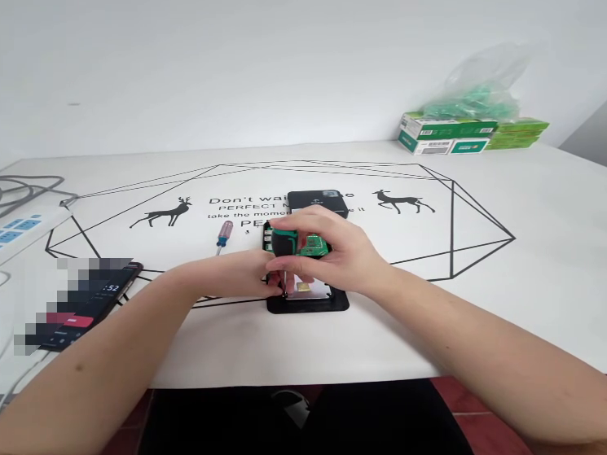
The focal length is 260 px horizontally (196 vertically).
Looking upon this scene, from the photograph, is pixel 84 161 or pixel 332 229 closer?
pixel 332 229

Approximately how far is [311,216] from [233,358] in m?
0.231

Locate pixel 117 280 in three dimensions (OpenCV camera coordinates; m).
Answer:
(-0.270, 0.101, 0.337)

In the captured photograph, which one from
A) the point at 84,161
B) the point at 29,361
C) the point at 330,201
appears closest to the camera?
the point at 29,361

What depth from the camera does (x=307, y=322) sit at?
0.309 metres

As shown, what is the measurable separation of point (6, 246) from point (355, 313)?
57.6 centimetres

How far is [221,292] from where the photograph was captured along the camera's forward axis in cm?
26.2

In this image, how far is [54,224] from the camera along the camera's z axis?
444 mm

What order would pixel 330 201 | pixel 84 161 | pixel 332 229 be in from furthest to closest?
pixel 84 161
pixel 330 201
pixel 332 229

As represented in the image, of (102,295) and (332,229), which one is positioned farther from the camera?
(102,295)

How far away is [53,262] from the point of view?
1.329 ft

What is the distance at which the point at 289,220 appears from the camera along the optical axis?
21.2cm

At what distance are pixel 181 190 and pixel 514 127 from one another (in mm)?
872

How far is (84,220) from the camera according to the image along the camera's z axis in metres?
0.469

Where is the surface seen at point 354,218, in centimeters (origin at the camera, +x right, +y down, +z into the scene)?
(9.4, -2.1, 50.2)

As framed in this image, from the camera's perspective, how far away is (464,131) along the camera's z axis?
0.732 m

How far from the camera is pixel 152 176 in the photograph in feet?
2.068

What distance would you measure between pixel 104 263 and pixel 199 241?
0.485 feet

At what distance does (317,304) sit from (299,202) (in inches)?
10.53

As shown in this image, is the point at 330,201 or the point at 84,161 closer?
the point at 330,201

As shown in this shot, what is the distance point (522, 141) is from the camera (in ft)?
2.632

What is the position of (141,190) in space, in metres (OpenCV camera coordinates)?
(-0.386, -0.117, 0.574)

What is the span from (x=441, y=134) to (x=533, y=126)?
9.89 inches
